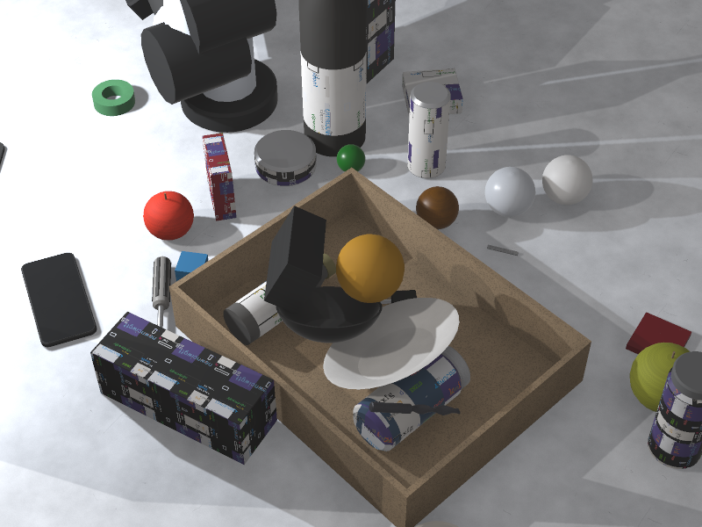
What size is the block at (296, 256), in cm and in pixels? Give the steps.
Actual size ≈ 12.8 cm
Edges: (289, 311), (303, 210)
Apparent size = √((303 - 289)² + (311 - 210)²) = 102 px
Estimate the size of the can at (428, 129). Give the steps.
Actual size ≈ 13.7 cm
Edges: (426, 178), (431, 82)
Apparent size = √((431 - 426)² + (178 - 82)²) = 96 px
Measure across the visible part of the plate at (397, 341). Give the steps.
Actual size ≈ 16.6 cm
Edges: (336, 385), (449, 304)
Apparent size = √((449 - 336)² + (385 - 304)²) = 139 px
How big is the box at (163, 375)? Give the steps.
Actual size ≈ 21.8 cm
Edges: (99, 343), (270, 428)
Apparent size = √((270 - 99)² + (428 - 343)²) = 191 px
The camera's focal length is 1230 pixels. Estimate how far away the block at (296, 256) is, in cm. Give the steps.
Depth = focal length × actual size / apparent size = 1230 × 12.8 / 102 = 154.4 cm
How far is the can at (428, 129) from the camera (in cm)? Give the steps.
Depth = focal length × actual size / apparent size = 1230 × 13.7 / 96 = 175.5 cm
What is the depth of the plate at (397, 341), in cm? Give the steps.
Depth = focal length × actual size / apparent size = 1230 × 16.6 / 139 = 146.9 cm
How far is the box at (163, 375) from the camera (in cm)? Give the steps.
Depth = focal length × actual size / apparent size = 1230 × 21.8 / 191 = 140.4 cm
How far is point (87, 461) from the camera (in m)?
1.389
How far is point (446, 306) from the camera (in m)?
1.438
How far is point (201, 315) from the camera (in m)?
1.437
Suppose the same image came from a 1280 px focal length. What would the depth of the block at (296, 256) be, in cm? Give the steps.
Depth = focal length × actual size / apparent size = 1280 × 12.8 / 102 = 160.6 cm
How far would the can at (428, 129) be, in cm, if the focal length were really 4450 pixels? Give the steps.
Depth = focal length × actual size / apparent size = 4450 × 13.7 / 96 = 635.1 cm
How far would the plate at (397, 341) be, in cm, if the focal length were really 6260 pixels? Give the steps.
Depth = focal length × actual size / apparent size = 6260 × 16.6 / 139 = 747.6 cm
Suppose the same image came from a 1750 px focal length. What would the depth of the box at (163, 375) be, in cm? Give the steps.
Depth = focal length × actual size / apparent size = 1750 × 21.8 / 191 = 199.7 cm
